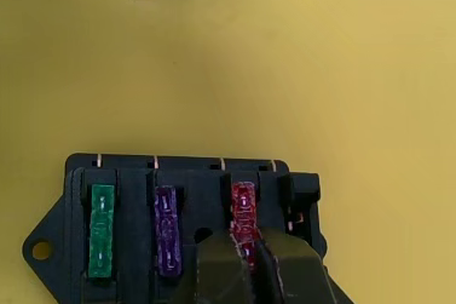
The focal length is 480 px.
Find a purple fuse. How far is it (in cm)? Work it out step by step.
Location: (165, 229)
Opposite edges: (164, 186), (170, 277)
Apparent size = √((170 - 164)² + (277 - 186)²) = 91 px
Real size ≈ 2.1 cm
Distance = focal length · real size / apparent size = 480 · 2.1 / 91 = 11.1 cm
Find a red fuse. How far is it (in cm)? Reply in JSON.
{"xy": [242, 208], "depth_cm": 11.1}
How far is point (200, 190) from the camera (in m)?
0.115
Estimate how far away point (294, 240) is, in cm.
9.5
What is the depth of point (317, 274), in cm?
7.5
